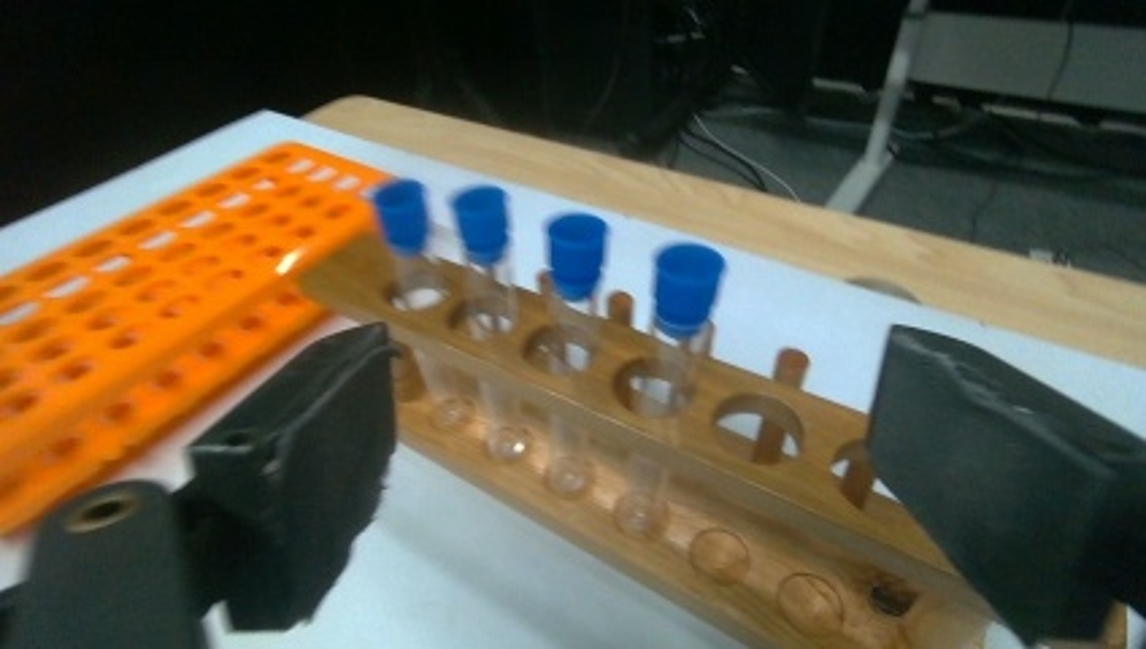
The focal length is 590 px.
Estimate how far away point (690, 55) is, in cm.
175.3
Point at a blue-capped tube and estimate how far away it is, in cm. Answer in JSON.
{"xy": [690, 263], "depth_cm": 13.6}
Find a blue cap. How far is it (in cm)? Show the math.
Position in the image: (574, 231)
Endpoints: (577, 214), (577, 298)
Size in the image = 298 - 214 = 84 px
True size ≈ 2.2 cm
Depth = focal length · true size / size in the image = 590 · 2.2 / 84 = 15.5 cm
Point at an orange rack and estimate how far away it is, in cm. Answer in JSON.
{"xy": [150, 312], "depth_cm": 26.3}
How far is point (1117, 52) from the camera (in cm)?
117.0
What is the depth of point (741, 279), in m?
0.324
